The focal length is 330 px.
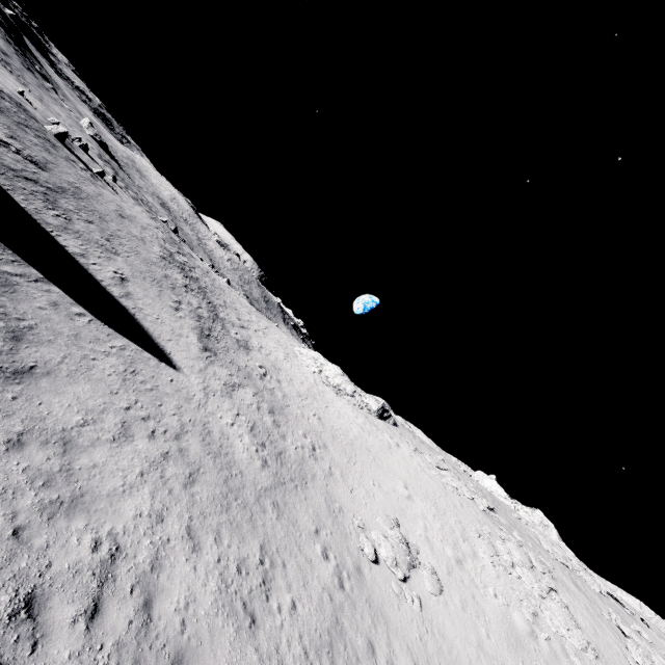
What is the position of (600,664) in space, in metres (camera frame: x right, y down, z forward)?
(15.34, 19.03, 19.06)

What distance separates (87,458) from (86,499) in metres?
1.29

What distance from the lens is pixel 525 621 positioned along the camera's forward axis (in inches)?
736

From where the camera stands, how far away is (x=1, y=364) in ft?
29.2

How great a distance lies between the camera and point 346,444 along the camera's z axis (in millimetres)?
25609

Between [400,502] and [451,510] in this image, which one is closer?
[400,502]

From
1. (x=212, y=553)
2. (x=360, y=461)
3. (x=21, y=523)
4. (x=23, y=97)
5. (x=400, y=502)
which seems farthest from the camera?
(x=23, y=97)

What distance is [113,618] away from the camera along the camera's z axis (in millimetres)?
6332

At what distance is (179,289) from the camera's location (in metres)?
26.2

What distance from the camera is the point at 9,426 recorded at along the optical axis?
779cm

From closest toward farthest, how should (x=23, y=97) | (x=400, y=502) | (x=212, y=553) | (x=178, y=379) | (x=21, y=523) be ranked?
(x=21, y=523) → (x=212, y=553) → (x=178, y=379) → (x=400, y=502) → (x=23, y=97)

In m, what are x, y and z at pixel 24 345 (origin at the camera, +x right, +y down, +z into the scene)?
(-9.33, 0.39, 10.07)

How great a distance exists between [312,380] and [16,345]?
27.5 meters

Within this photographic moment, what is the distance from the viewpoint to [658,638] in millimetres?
27812

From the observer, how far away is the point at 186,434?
43.1ft

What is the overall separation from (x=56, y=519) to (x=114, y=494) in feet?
5.29

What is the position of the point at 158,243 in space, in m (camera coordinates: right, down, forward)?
(-16.88, -8.62, 32.25)

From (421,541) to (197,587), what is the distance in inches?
618

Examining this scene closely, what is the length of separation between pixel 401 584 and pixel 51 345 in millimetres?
17428

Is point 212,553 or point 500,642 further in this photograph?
point 500,642

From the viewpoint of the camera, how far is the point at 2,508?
635cm

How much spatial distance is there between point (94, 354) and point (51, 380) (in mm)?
2617
